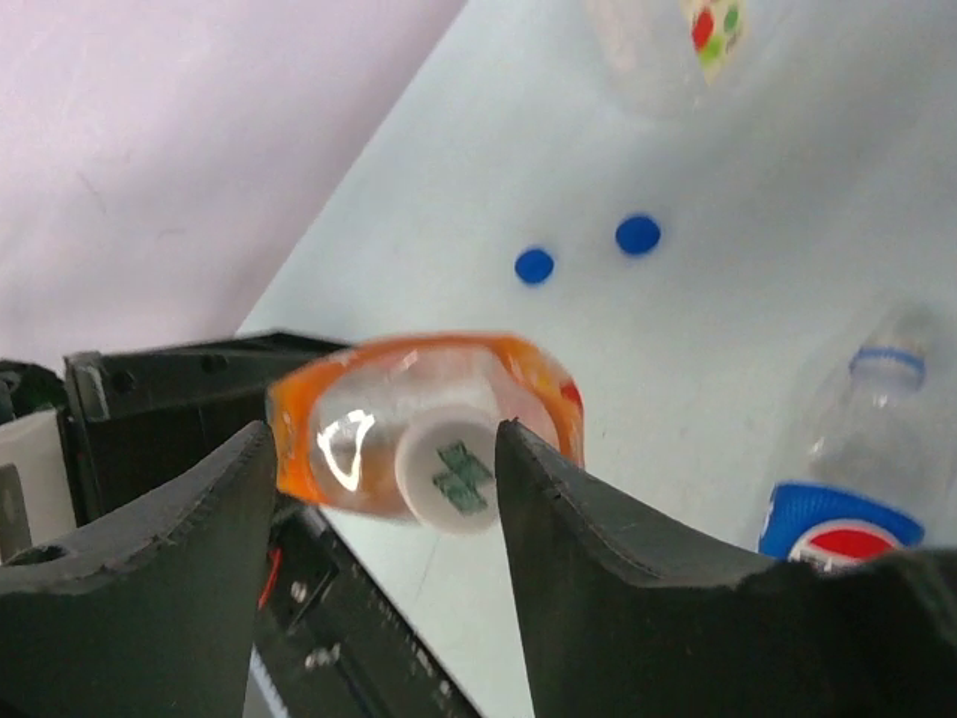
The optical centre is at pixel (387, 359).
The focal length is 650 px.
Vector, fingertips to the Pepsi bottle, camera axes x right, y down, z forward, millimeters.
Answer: (250, 43, 177)
